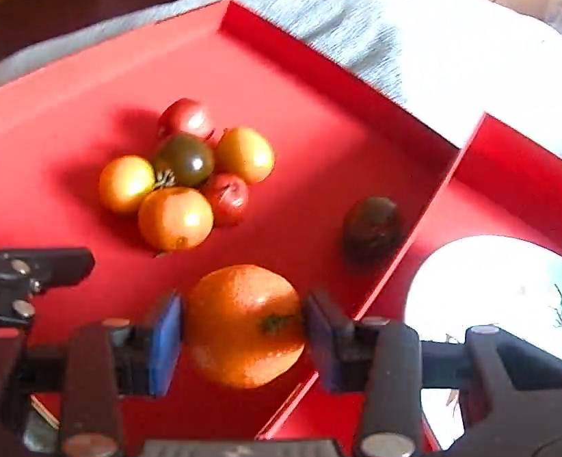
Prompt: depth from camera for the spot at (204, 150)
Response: 29.7 cm

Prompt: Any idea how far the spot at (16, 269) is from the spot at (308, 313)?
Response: 10.4 cm

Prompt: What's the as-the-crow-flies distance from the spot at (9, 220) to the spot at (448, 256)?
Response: 25.5 cm

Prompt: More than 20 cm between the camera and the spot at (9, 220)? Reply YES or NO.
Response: YES

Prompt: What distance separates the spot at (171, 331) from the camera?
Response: 11.6 cm

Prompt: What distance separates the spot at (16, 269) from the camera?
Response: 16.1 cm

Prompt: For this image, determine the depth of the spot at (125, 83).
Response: 35.7 cm

